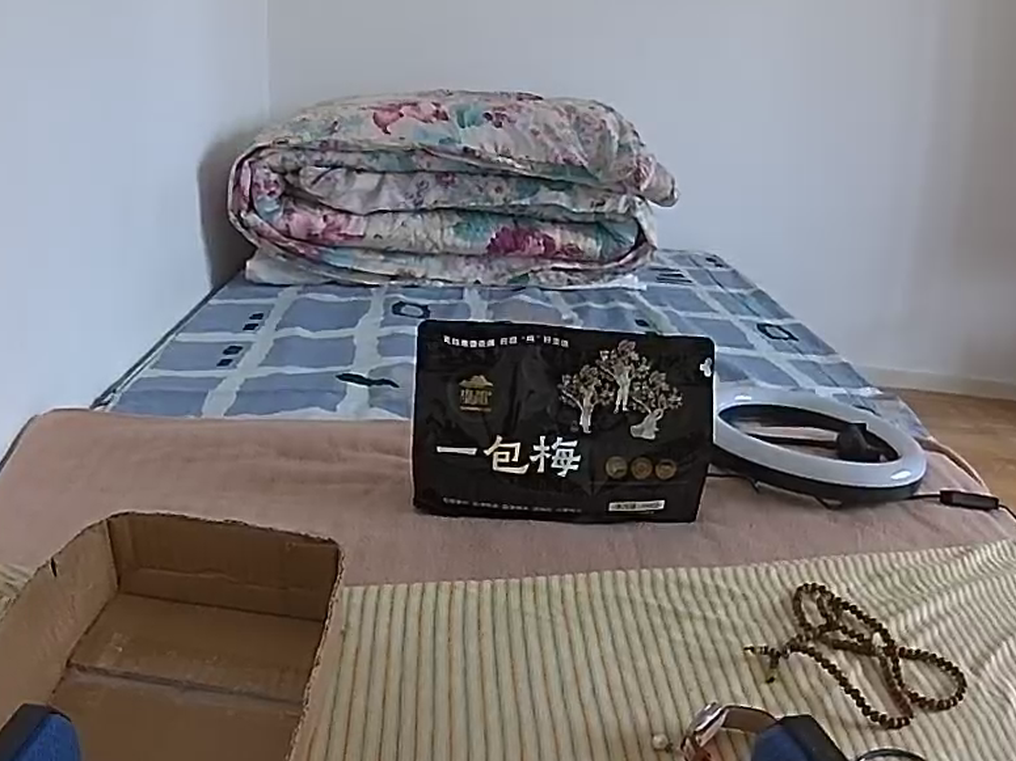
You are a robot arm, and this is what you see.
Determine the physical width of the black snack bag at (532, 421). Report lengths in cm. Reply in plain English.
The physical width of the black snack bag at (532, 421) comes out to 14.8 centimetres.
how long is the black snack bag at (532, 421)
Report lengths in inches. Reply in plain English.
Measured along its longest side, the black snack bag at (532, 421) is about 9.3 inches.
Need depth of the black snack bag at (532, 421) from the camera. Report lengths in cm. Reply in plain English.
The black snack bag at (532, 421) lies at roughly 61.4 centimetres from the camera.
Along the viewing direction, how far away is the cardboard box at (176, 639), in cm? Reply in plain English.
The distance from the camera to the cardboard box at (176, 639) is 47.8 centimetres.
